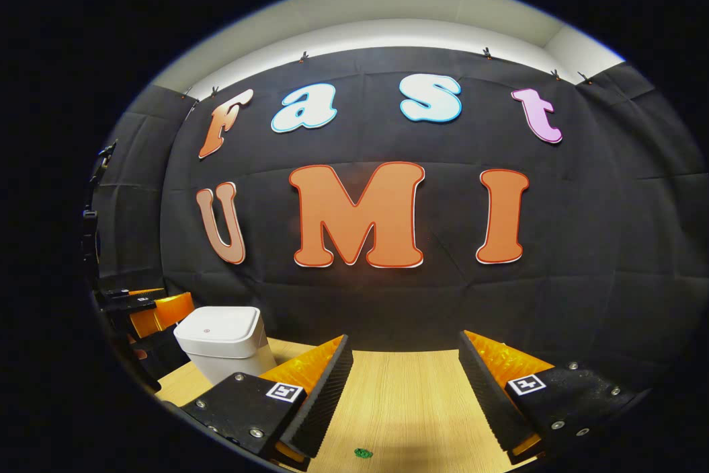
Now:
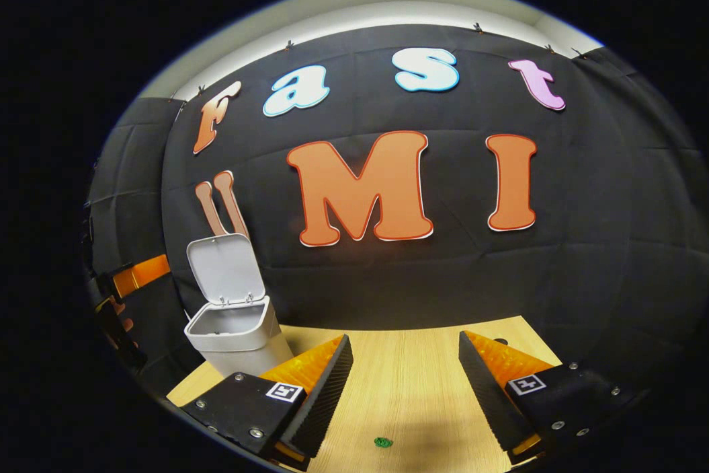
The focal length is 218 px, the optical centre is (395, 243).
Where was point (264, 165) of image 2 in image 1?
[267, 179]
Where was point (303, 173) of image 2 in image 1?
[303, 195]
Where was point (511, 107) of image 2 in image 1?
[508, 140]
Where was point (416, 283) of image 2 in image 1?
[402, 308]
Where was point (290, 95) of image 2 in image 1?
[299, 112]
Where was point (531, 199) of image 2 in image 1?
[520, 233]
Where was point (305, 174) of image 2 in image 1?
[305, 196]
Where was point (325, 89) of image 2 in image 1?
[332, 111]
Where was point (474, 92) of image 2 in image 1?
[475, 124]
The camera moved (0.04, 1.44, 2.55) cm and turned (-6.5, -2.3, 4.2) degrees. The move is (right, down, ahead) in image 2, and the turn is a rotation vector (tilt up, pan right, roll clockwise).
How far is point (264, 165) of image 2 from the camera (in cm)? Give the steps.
Match in image 1: (267, 179)
Lens distortion: too large to triangulate
Estimated depth ≈ 51.6 cm
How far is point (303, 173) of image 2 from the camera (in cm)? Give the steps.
Match in image 1: (303, 195)
Lens distortion: too large to triangulate
Estimated depth ≈ 52.1 cm
